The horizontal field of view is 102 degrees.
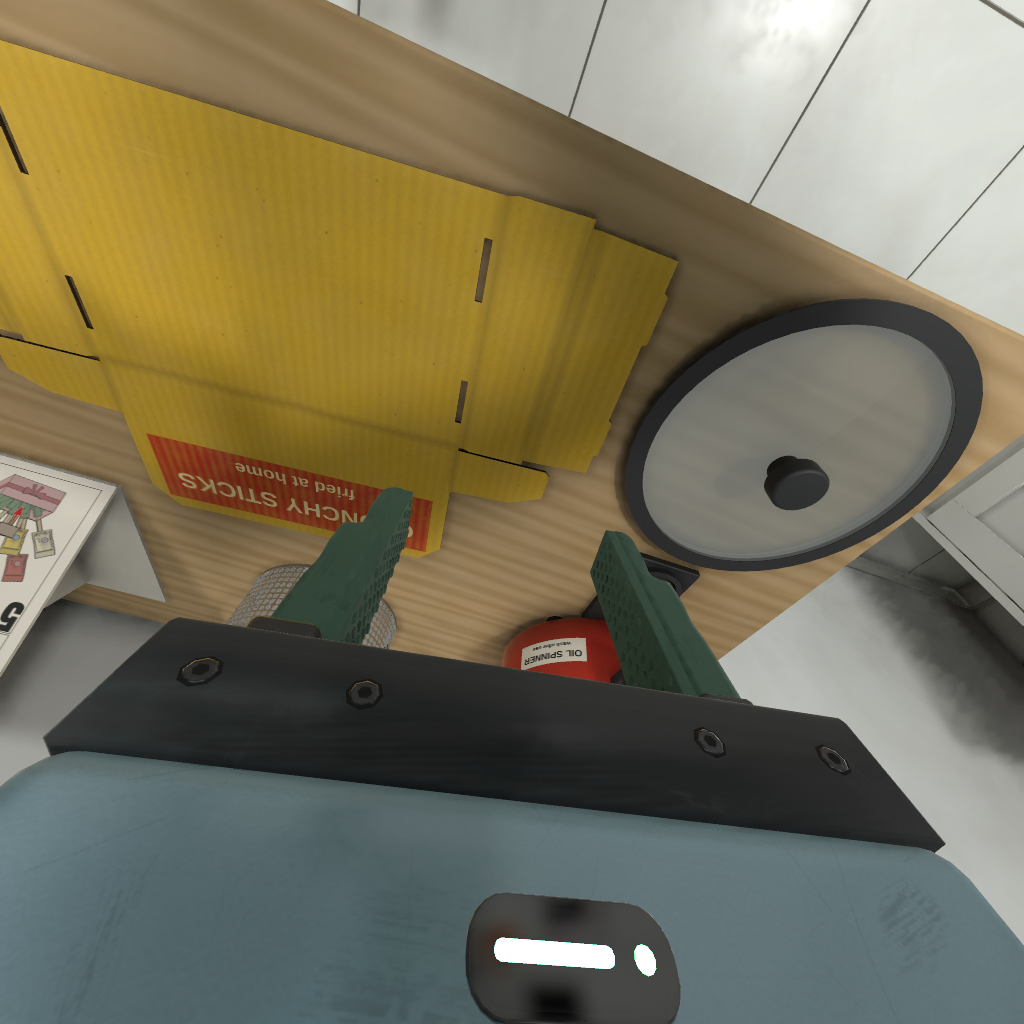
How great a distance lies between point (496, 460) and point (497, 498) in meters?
0.039

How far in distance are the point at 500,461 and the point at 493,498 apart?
1.52 inches

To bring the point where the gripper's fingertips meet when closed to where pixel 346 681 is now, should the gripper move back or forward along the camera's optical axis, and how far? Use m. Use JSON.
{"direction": "back", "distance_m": 0.097}

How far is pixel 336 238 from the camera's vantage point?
0.784 ft

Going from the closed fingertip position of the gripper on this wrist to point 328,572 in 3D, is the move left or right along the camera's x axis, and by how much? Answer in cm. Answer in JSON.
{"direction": "left", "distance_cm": 4.0}

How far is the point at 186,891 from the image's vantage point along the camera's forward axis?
34 millimetres

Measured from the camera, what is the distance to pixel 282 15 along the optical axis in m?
0.187

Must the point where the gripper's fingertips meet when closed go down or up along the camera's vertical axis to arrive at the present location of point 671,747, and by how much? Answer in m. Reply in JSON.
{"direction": "down", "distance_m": 0.026}

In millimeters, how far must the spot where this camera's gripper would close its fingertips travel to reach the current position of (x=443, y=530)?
244

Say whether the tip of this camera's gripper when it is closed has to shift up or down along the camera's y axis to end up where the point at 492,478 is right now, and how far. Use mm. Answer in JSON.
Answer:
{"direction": "up", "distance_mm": 36}

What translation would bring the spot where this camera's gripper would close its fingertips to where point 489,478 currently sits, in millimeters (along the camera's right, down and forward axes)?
(-17, -36, 188)

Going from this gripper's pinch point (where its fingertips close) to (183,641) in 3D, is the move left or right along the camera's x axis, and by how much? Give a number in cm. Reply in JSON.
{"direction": "left", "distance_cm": 4.3}

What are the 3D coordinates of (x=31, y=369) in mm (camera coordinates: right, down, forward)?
(-367, -109, 312)

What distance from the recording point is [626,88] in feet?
2.438

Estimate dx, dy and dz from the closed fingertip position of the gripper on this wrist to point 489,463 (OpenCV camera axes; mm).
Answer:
(-16, -47, 178)

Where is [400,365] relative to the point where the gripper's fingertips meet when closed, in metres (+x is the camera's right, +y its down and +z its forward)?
(-0.076, -0.110, 0.132)

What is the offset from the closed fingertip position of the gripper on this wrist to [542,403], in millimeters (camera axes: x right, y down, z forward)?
(24, -86, 141)

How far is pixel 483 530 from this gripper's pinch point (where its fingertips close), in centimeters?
23.3

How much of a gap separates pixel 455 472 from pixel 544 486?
7.5 centimetres

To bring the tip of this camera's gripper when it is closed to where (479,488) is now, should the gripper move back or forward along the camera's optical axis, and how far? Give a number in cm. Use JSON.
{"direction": "forward", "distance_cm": 19.6}
